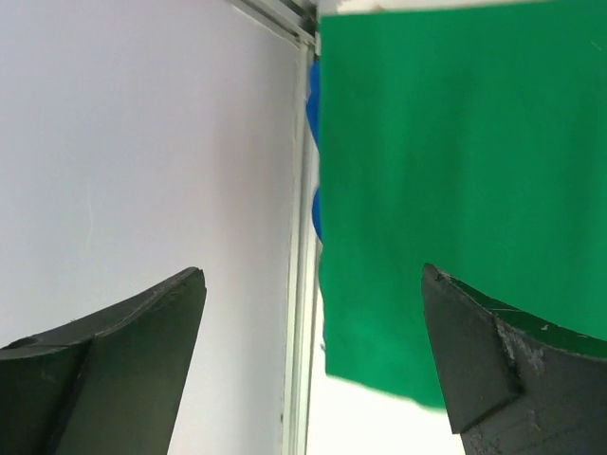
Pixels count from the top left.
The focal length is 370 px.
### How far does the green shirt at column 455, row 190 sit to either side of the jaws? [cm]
About 7.7 centimeters right.

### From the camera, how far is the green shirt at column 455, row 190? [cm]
It's roughly 19.6 centimeters from the lens.

